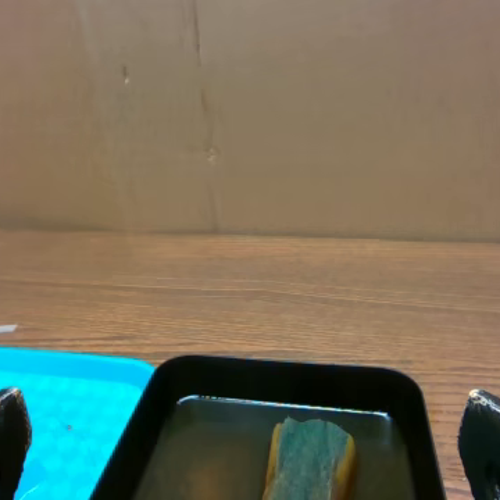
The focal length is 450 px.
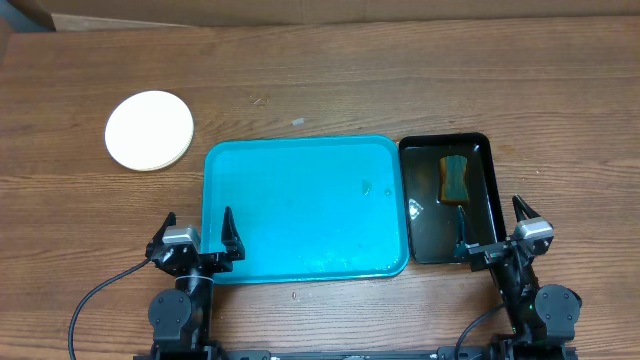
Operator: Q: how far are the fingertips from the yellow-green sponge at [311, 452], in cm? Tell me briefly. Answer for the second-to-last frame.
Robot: My estimate: 19.4 cm.
